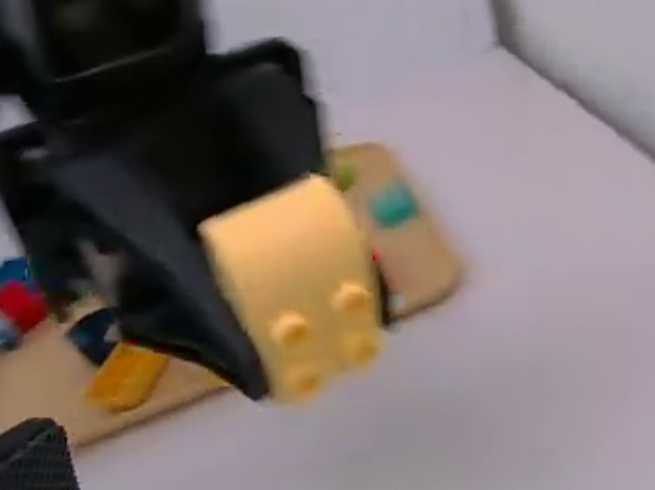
Seen from the camera, which is farther off, the spot at (55, 55) or the orange brick at pixel (126, 375)?
the orange brick at pixel (126, 375)
Need depth of the spot at (581, 308) from the camera.
about 511 mm
Please report how much more distance separates the camera from the spot at (179, 361) than from the spot at (20, 132).
about 365 mm
How far would I have to move to get from the orange brick at pixel (126, 375) to the spot at (179, 361) in a straight line?
about 40 mm
what's the real distance the spot at (497, 130) to the spot at (428, 291)
about 245 mm
